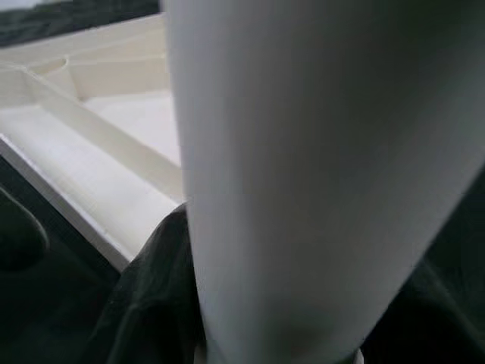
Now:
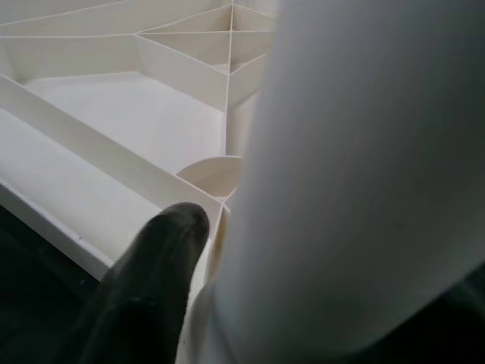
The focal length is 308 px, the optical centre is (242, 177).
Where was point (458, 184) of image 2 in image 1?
out of view
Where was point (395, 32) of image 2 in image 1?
out of view
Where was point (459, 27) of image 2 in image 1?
out of view
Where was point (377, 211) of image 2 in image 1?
out of view
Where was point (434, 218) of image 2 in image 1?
out of view
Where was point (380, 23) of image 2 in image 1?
out of view
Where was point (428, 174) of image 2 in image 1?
out of view
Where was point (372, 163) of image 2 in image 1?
out of view
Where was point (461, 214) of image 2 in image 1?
out of view
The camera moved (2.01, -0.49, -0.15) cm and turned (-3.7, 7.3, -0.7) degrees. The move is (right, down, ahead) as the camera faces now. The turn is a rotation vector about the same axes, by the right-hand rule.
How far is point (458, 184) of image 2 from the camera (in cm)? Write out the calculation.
Match in image 1: out of view, so can't triangulate
Estimated depth ≈ 6.4 cm
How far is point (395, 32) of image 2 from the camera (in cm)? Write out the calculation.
Match in image 1: out of view, so can't triangulate
Estimated depth ≈ 5.7 cm
